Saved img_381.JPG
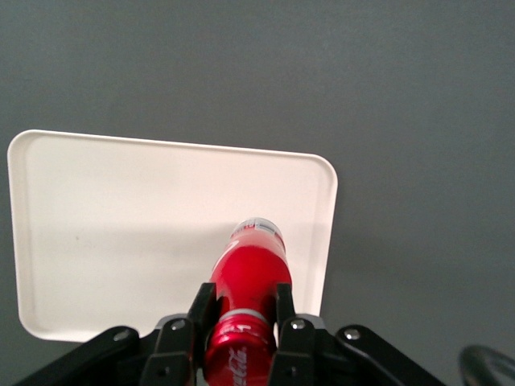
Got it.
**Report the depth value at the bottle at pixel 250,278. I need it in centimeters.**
about 15.9 centimetres

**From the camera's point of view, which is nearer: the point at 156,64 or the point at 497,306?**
the point at 156,64

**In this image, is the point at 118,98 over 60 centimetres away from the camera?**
no

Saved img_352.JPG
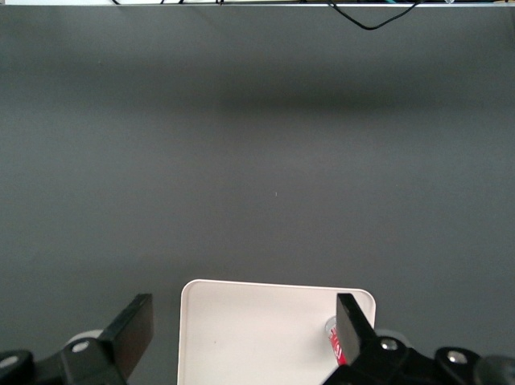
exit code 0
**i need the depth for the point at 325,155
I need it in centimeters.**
about 59.2 centimetres

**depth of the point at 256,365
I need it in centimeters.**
about 59.8 centimetres

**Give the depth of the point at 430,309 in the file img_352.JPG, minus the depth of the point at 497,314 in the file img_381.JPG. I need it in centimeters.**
19.7 centimetres

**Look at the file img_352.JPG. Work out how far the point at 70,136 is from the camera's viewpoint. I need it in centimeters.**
about 58.7 centimetres

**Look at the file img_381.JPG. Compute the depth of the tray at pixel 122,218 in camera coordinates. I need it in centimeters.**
about 36.7 centimetres

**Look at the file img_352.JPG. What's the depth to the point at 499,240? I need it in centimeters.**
about 59.8 centimetres

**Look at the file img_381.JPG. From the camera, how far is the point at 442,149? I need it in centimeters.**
about 36.1 centimetres

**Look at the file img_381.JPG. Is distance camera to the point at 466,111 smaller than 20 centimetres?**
no

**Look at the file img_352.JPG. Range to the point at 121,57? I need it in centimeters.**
about 58.3 centimetres

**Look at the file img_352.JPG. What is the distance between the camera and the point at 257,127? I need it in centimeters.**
about 58.9 centimetres

